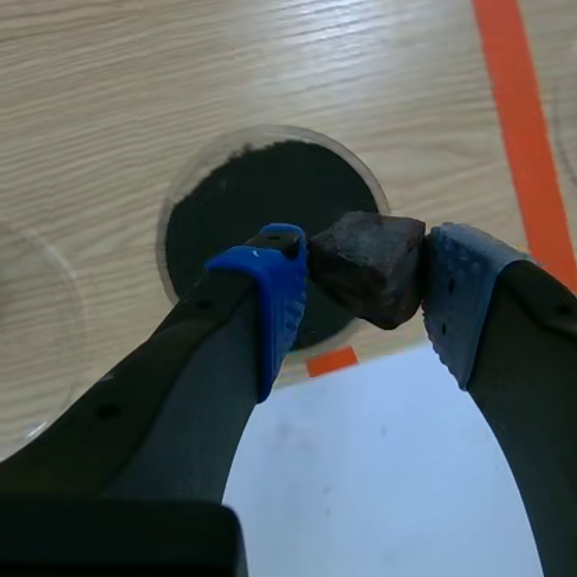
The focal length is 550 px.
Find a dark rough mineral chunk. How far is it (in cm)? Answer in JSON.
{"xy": [365, 261], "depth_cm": 13.4}
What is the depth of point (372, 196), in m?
0.219
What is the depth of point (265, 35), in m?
0.214
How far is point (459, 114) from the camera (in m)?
0.225
